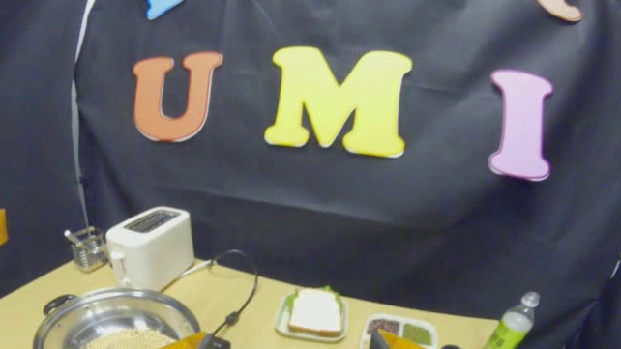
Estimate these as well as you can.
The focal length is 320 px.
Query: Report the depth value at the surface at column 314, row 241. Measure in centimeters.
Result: Around 83.3cm.
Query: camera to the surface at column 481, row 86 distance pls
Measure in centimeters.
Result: 67.7cm.
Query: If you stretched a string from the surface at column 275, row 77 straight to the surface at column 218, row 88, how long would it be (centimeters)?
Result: About 16.0cm apart.
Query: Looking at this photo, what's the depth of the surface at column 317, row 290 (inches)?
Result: That's 25.7in.
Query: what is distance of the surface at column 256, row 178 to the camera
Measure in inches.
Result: It's roughly 33.2in from the lens.
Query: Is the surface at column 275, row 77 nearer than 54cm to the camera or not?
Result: no
